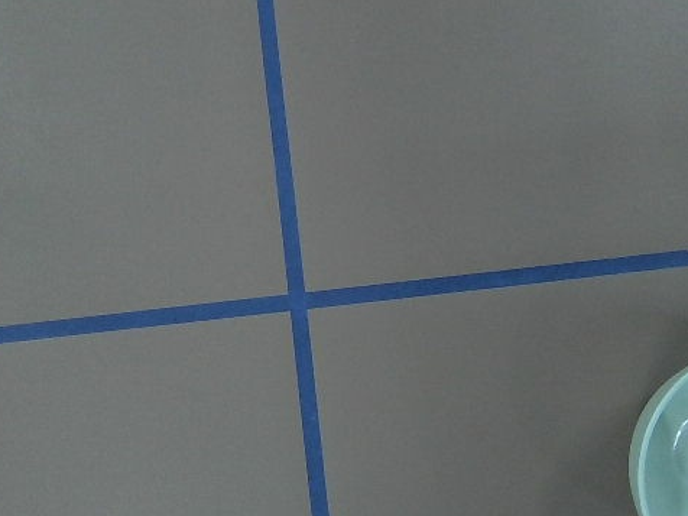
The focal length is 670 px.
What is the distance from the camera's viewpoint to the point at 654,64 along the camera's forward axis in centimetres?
40.9

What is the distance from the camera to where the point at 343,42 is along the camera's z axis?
411 millimetres

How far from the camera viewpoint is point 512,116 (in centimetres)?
40.6

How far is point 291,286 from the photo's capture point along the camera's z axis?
1.302ft

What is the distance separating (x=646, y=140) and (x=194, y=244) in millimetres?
278

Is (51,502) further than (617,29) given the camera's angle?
No

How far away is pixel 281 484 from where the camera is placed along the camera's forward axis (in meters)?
0.386

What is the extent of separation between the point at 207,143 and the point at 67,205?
9.1 cm

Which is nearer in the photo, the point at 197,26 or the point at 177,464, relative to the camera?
the point at 177,464

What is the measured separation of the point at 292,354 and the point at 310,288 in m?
0.040

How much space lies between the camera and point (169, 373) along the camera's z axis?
0.392m

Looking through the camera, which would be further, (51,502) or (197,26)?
(197,26)

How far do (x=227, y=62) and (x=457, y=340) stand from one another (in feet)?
0.708

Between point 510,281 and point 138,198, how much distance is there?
0.744 ft

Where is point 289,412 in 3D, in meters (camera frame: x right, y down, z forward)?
(-0.032, 0.090, 0.390)

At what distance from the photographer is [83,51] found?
0.412 meters

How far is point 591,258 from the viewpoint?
1.305 feet

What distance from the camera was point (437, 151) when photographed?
40.5cm

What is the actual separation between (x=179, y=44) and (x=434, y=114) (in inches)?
6.28

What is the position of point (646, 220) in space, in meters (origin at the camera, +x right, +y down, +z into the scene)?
(0.180, -0.022, 0.400)

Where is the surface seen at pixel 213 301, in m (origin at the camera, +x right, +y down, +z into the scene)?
(-0.077, 0.026, 0.396)
